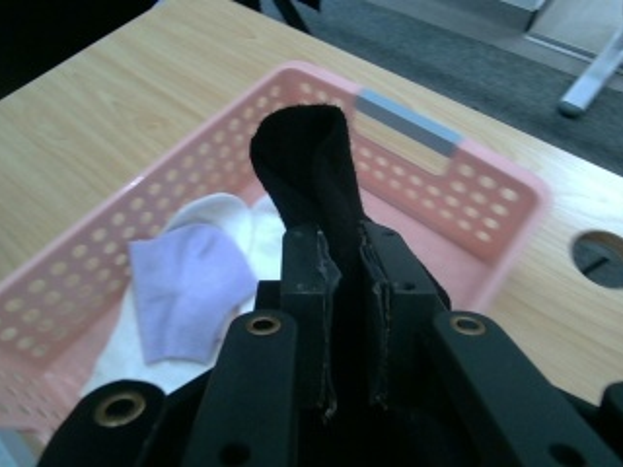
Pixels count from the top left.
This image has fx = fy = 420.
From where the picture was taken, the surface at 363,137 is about 319 millimeters away.
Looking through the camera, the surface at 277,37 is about 465 millimeters away.
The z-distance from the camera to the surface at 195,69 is 442 millimeters.
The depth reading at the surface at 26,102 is 424 millimeters.
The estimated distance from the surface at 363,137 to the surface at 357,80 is 131 millimeters.
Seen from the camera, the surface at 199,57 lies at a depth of 452 millimeters.
